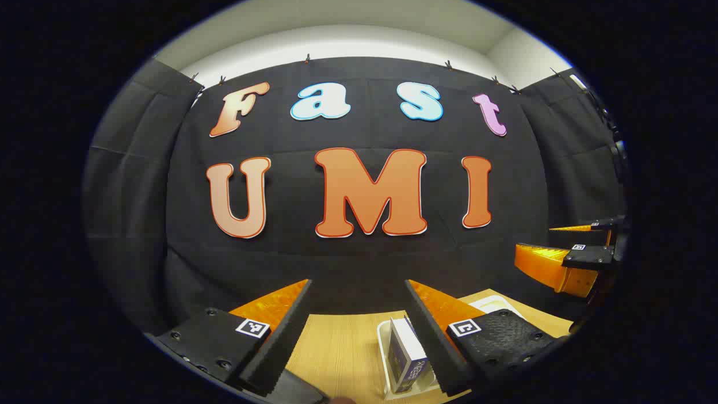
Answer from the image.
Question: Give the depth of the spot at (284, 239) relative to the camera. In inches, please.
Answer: 23.4

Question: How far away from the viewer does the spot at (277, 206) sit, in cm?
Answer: 59.2

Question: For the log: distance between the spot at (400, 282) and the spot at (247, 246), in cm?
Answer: 60.2

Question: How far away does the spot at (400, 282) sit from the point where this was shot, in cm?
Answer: 62.1

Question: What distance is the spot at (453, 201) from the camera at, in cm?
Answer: 62.5

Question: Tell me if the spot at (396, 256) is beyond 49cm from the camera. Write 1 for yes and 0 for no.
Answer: 1

